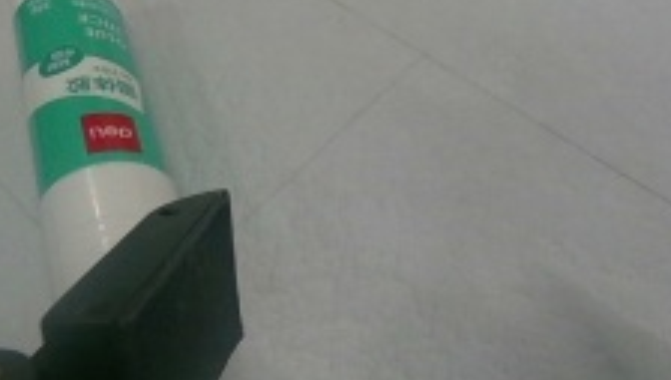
[INFO] farther of the glue stick and the spot at pixel (214, 127): The spot at pixel (214, 127).
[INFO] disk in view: False.
